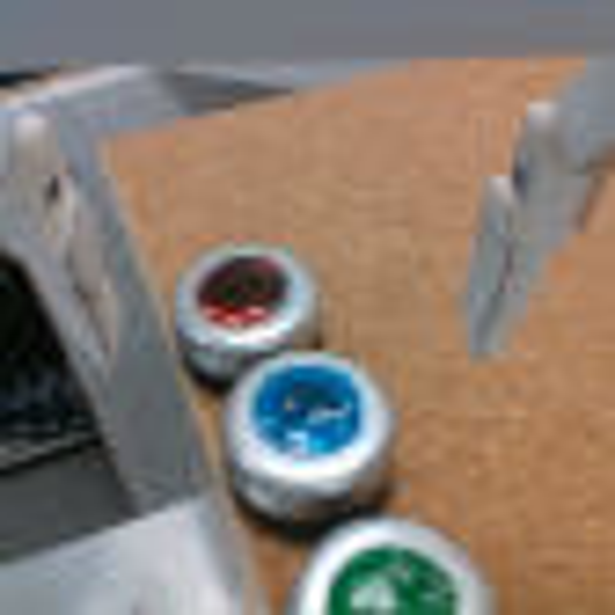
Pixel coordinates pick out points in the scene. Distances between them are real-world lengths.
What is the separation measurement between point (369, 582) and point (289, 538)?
61 millimetres

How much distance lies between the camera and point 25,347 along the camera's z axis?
1863 mm

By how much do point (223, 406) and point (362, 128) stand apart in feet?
0.762

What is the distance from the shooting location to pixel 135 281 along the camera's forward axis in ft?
4.174

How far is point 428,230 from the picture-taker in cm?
42.3

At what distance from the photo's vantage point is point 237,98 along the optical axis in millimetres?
1133

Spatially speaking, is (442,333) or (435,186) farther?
(435,186)

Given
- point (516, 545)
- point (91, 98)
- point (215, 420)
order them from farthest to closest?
1. point (91, 98)
2. point (215, 420)
3. point (516, 545)

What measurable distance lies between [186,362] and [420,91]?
0.905ft

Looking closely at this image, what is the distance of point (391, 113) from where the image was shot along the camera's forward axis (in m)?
0.507

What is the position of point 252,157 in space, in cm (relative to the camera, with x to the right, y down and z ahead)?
(-3.9, -9.5, 48.2)

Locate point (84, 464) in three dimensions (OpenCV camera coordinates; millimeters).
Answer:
(-532, 361, 1785)

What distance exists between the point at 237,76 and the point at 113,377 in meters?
0.582

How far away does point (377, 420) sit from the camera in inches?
11.53

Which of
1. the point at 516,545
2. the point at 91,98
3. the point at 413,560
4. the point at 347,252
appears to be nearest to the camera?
the point at 413,560

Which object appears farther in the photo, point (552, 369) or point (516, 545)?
point (552, 369)

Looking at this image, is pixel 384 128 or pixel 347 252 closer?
pixel 347 252

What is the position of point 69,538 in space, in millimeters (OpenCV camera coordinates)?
(-524, 491, 1658)

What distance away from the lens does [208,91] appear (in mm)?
1134

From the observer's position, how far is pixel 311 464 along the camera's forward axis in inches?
11.02

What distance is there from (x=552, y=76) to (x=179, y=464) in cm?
126.5

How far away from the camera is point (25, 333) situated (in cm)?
187.1

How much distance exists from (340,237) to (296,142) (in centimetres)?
9.7
